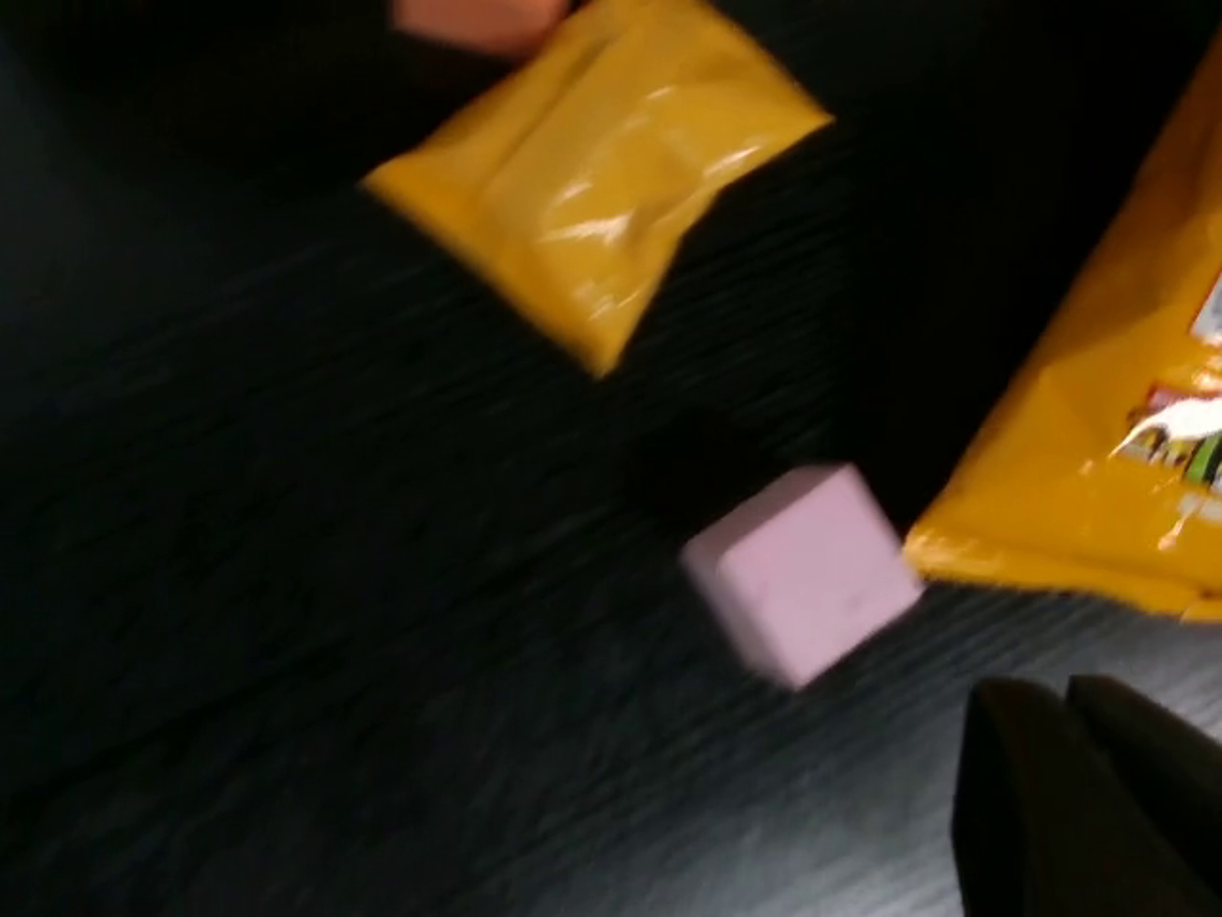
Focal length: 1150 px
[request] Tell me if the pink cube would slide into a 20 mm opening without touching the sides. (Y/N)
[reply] N
